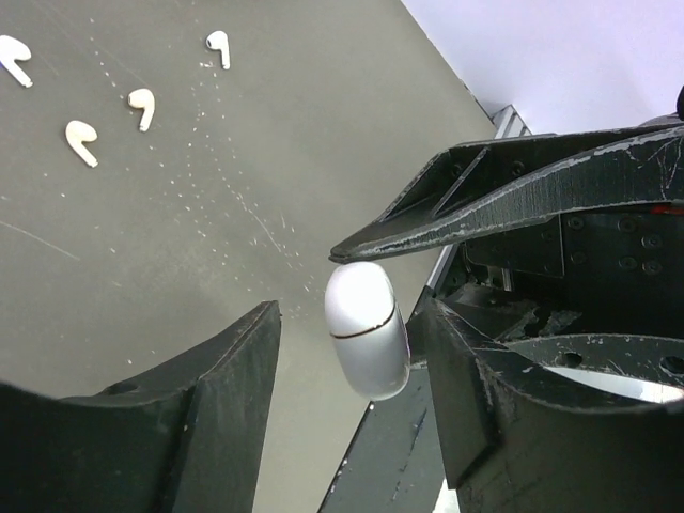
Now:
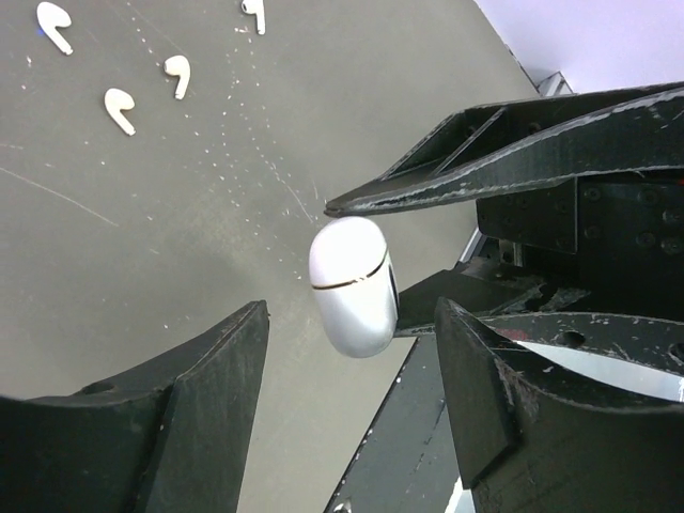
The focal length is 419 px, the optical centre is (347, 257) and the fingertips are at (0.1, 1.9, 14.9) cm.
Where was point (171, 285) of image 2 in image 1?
[135, 319]
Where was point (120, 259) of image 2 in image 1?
[80, 293]
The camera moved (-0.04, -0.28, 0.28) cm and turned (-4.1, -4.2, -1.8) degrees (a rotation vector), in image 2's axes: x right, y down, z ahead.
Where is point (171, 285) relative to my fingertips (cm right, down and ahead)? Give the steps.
Match in image 1: (135, 319)
Lens distortion: small
Corrected for the turn = (135, 319) rotated by (4.1, 4.2, 1.8) degrees = (172, 281)
Disparity in y = 281 - 285 = -4 px, too small to triangulate
Estimated depth ≈ 30.1 cm
Right of the camera = (x - centre x) × depth / focal length = (171 - 347) × 30.1 / 419 = -12.6 cm
Down from the camera = (y - centre y) × depth / focal length = (285 - 257) × 30.1 / 419 = 2.0 cm
Offset = (right, down, depth) - fingertips = (-12.6, 2.0, 30.1) - (0.1, 1.9, 14.9) = (-12.7, 0.1, 15.2) cm
Would closing now pinch that exact spot? no
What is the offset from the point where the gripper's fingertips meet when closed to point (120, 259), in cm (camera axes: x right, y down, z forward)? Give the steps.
Match in image 1: (80, 293)
Lens distortion: small
Corrected for the turn = (80, 293) rotated by (4.1, 4.2, 1.8) degrees = (122, 254)
Disparity in y = 254 - 259 = -5 px, too small to triangulate
Estimated depth ≈ 28.5 cm
Right of the camera ≈ -15.6 cm
Down from the camera ≈ 0.1 cm
Offset = (right, down, depth) - fingertips = (-15.6, 0.1, 28.5) - (0.1, 1.9, 14.9) = (-15.7, -1.8, 13.6) cm
Would closing now pinch that exact spot? no
